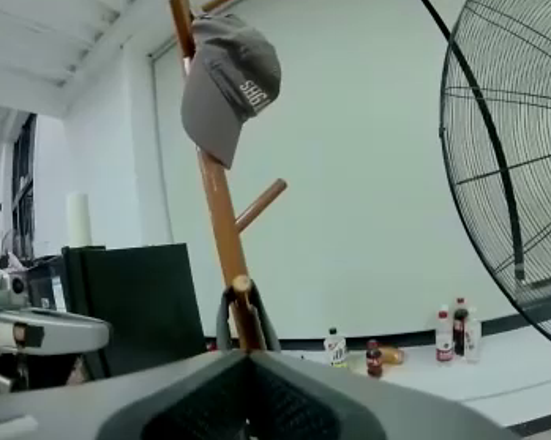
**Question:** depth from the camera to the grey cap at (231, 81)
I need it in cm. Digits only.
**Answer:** 29.0

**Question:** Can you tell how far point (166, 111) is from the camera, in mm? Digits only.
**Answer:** 1497

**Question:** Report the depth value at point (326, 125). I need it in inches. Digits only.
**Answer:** 42.5

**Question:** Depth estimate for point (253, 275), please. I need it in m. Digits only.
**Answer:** 1.223

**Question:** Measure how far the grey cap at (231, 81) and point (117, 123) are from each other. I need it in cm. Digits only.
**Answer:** 157.7

